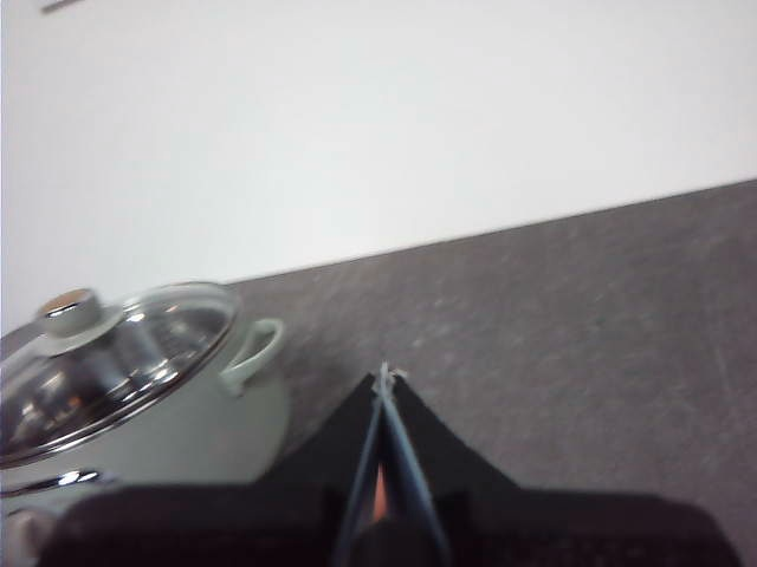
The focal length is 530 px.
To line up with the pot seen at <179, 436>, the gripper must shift left.
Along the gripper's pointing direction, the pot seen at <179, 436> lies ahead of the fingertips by 19.1 centimeters.
